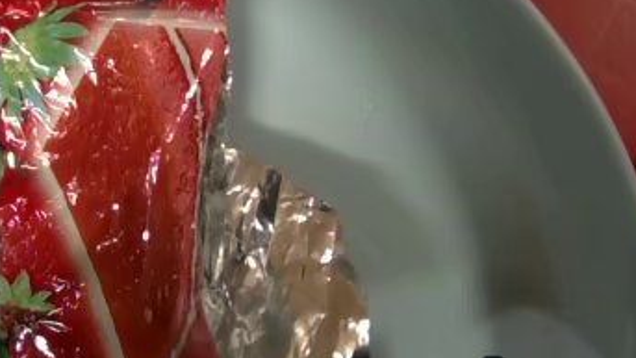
The distance between the lens and pixel (56, 327) is 7.8 cm.
The camera sees pixel (620, 121) at a depth of 11.8 cm.
From the viewpoint of this photo, pixel (141, 51) is 7.8 cm away.
As far as I can tell, pixel (182, 353) is 8.1 cm from the camera.
Pixel (455, 258) lies at roughly 10.9 cm from the camera.
Of pixel (577, 251) and pixel (136, 288), the camera is closer to pixel (136, 288).
The distance separating pixel (182, 353) and pixel (577, 251) is roughly 6.4 cm.
